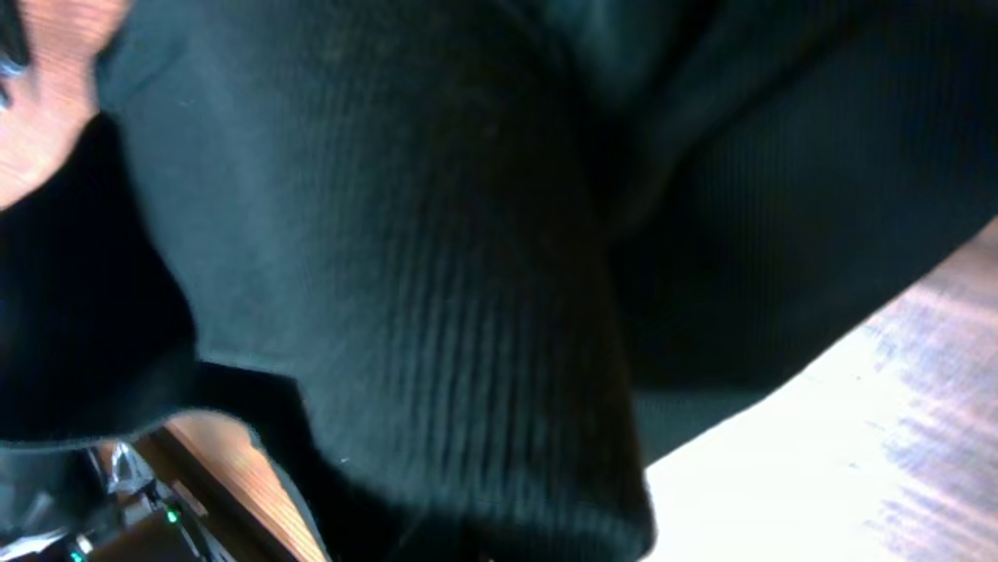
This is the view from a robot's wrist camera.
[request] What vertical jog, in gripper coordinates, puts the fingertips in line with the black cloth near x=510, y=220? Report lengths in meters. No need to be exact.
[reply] You'd move 0.05 meters up.
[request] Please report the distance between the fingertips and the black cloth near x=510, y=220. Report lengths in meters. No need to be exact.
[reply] 0.05 meters away.
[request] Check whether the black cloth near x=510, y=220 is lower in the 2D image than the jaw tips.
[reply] No.
